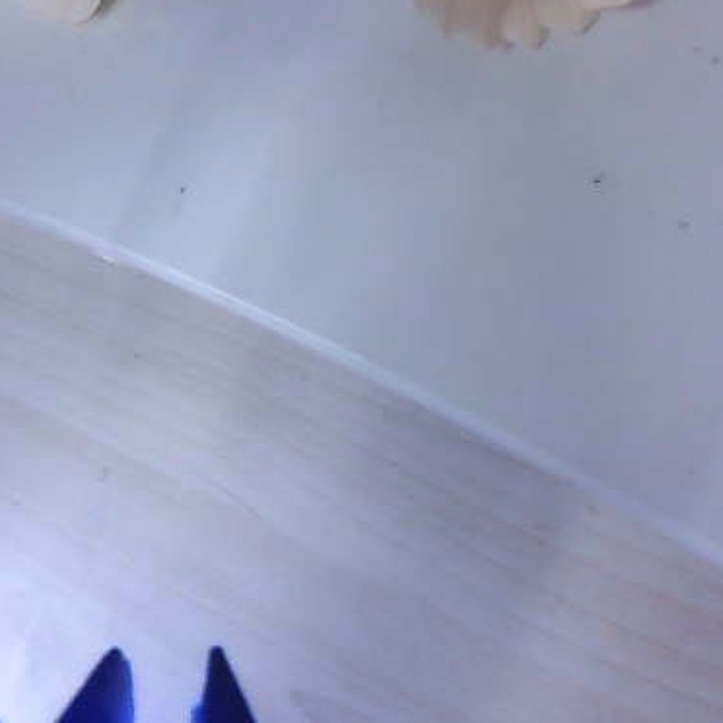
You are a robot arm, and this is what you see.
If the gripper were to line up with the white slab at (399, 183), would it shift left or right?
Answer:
Right
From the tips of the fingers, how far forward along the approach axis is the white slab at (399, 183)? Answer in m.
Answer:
0.148m
